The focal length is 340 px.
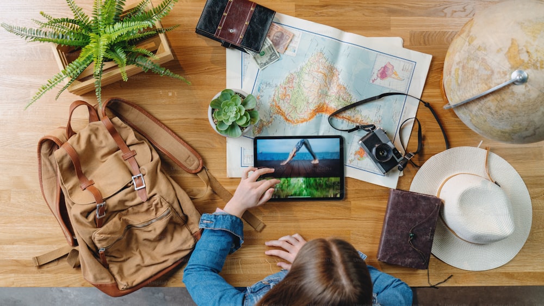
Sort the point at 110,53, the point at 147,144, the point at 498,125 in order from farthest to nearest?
1. the point at 147,144
2. the point at 110,53
3. the point at 498,125

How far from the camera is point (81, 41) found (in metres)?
1.04

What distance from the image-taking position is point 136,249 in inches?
47.8

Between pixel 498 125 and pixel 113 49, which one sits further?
pixel 113 49

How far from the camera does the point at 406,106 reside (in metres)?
1.28

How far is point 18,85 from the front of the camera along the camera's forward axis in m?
1.24

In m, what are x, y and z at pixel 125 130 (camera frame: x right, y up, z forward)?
(-0.52, 0.08, 1.21)

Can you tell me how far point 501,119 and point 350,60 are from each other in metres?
0.60

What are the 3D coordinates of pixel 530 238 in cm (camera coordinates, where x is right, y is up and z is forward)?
(98, -33, 129)

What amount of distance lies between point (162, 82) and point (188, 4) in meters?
0.30

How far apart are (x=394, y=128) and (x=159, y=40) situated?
0.91 metres

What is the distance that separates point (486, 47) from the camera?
2.55 ft

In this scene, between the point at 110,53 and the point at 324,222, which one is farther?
the point at 324,222

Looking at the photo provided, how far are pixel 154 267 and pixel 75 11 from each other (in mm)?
864

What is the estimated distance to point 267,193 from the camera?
1.21 metres

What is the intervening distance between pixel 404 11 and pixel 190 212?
108cm

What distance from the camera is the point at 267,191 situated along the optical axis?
1.21m

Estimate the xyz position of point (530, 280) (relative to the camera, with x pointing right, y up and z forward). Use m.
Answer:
(0.97, -0.48, 1.28)

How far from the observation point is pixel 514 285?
4.14 feet

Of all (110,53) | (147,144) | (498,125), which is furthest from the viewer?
(147,144)

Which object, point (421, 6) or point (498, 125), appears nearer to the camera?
point (498, 125)

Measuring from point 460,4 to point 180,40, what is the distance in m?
1.05

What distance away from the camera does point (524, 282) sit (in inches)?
50.4
